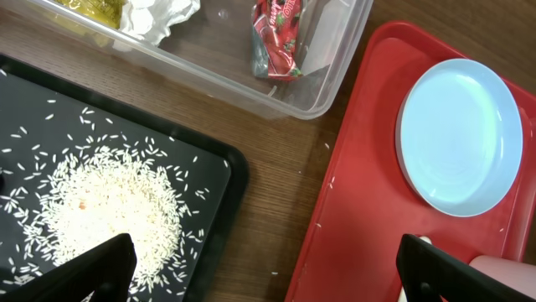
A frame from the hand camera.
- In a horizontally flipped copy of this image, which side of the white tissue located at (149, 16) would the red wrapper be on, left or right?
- left
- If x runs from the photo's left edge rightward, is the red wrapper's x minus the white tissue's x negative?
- no
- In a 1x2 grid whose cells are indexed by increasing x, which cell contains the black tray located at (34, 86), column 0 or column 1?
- column 0
